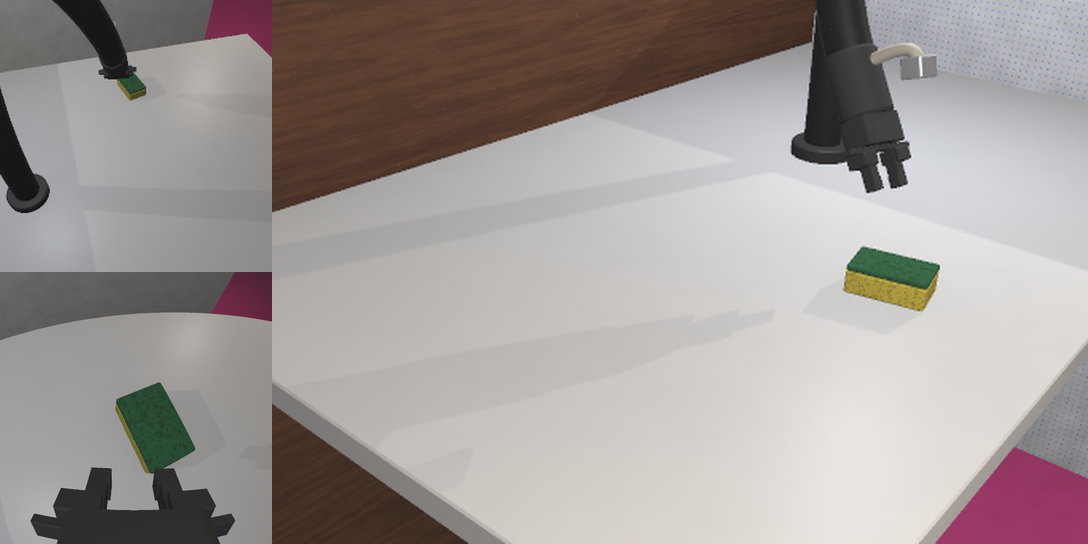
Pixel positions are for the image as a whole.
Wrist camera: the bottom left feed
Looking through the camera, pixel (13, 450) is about 18.8 centimetres away.
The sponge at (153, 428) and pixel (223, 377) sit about 16.2 centimetres from each other.
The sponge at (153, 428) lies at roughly 19.2 centimetres from the camera.
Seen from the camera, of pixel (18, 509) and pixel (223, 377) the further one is pixel (223, 377).
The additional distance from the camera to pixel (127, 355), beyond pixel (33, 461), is 6.6 centimetres.
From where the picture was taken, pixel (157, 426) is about 19.3 centimetres away.
